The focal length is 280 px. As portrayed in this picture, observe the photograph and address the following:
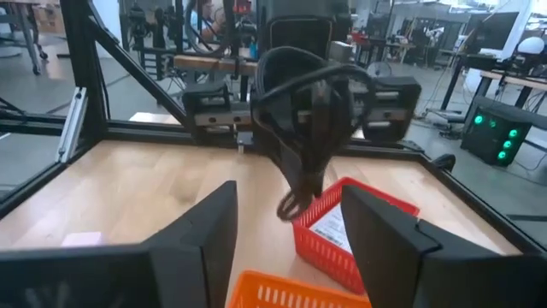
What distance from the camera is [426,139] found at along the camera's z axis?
3.484 m

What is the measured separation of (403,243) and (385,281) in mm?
16

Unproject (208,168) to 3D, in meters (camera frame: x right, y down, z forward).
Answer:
(-0.121, 0.027, 0.533)

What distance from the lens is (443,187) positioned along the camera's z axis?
56.4 cm

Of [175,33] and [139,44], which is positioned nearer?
[139,44]

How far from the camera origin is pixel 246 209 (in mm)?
432

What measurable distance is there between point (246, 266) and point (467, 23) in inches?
191.99

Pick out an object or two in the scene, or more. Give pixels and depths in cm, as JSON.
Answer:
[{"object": "white printed card", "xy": [327, 228], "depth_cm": 35.6}]

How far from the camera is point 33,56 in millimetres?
3540

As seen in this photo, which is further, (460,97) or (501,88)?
(460,97)

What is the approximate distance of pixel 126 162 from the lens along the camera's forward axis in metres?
0.519

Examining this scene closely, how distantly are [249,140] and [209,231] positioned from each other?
0.547m

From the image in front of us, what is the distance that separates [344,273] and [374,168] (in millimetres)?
353

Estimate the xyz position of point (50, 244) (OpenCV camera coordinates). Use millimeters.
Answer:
(-263, 107, 328)

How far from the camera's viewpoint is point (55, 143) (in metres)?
0.604

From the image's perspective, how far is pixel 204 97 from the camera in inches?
8.53

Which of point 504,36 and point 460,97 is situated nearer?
point 504,36

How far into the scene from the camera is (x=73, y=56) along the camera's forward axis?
518mm
